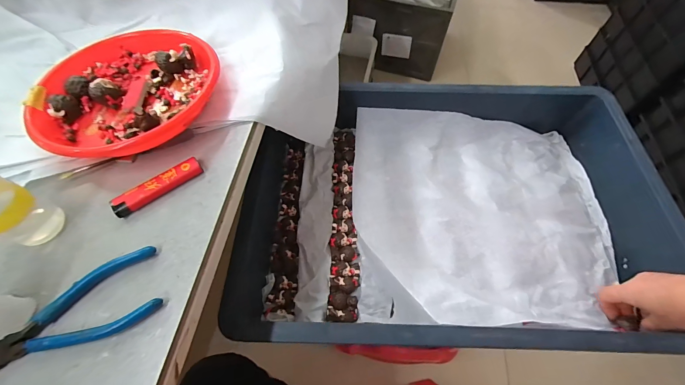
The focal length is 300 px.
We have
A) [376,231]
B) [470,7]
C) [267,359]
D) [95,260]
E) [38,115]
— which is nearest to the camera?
[95,260]

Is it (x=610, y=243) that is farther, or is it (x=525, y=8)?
(x=525, y=8)

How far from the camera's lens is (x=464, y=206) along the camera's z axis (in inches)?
18.96

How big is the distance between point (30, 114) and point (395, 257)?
43.3 centimetres

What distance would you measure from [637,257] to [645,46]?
113.4 centimetres

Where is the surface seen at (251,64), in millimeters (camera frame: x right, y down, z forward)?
(-104, -147, 344)

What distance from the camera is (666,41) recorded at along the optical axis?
102.2 centimetres

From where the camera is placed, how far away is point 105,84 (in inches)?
11.73

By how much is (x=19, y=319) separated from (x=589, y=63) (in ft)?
6.22

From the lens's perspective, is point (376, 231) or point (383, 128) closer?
point (376, 231)

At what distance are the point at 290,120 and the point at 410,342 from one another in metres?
0.28

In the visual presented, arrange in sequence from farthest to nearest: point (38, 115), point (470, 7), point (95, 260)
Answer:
point (470, 7)
point (38, 115)
point (95, 260)

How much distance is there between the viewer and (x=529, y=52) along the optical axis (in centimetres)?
171.7

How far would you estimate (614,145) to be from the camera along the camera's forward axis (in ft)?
1.55

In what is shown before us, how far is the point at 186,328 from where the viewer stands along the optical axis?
227 millimetres

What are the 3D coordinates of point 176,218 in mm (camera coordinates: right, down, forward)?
(-143, 22, 257)

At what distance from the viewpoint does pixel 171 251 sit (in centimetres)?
24.6

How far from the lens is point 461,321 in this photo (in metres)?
0.35

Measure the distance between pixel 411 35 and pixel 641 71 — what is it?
33.75 inches

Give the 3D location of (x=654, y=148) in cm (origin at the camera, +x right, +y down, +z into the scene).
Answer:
(107.2, -15.2, 102.8)

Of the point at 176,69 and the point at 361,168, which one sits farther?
the point at 361,168

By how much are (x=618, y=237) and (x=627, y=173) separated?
0.333ft

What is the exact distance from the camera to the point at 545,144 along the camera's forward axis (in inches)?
22.07
